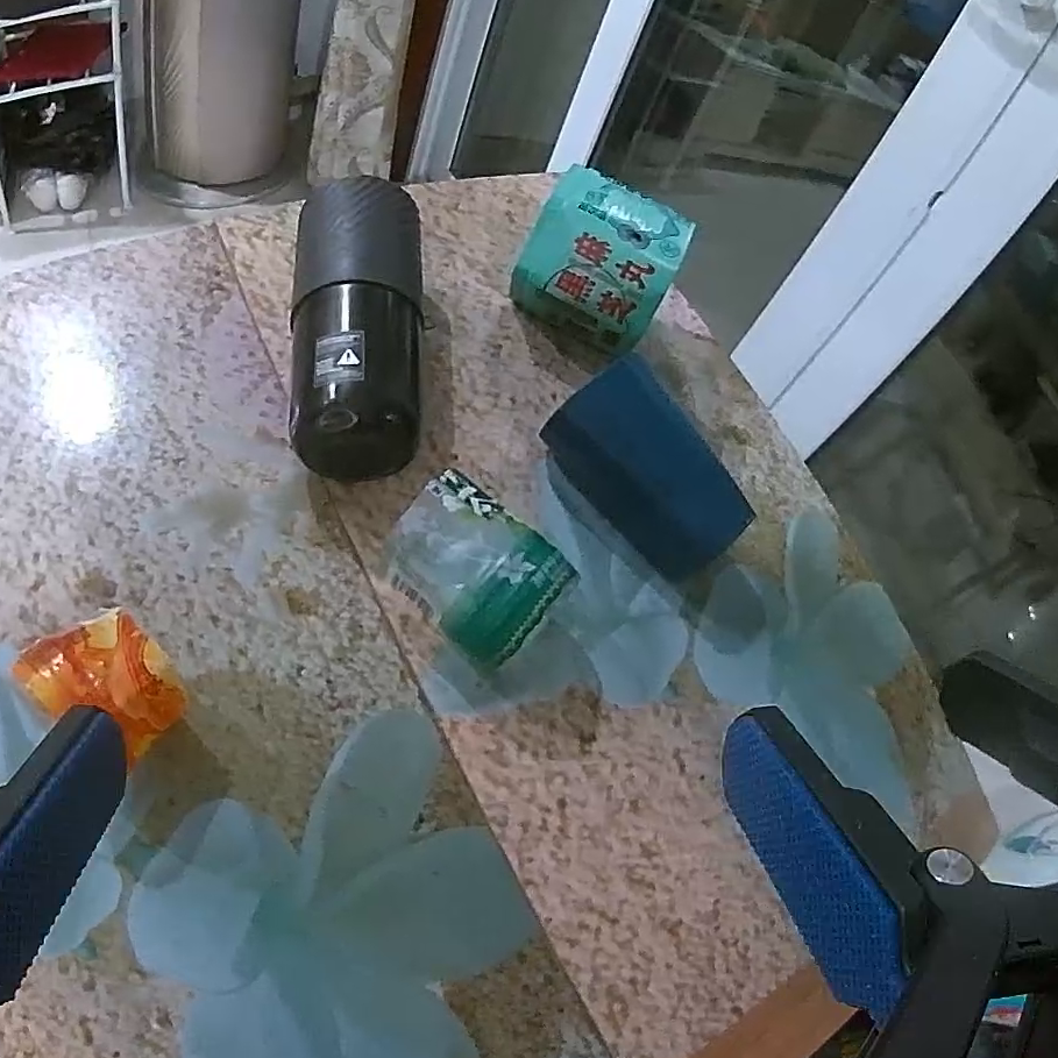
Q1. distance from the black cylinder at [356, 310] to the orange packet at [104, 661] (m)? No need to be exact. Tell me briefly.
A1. The distance of the black cylinder at [356, 310] from the orange packet at [104, 661] is about 0.21m.

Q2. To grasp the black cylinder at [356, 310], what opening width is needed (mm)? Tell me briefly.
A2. The true width of the black cylinder at [356, 310] is 67mm.

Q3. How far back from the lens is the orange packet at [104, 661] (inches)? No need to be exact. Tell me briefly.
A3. The orange packet at [104, 661] sits 10in from the camera.

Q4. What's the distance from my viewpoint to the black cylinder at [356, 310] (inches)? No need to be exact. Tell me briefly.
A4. The camera sees the black cylinder at [356, 310] at a depth of 14in.

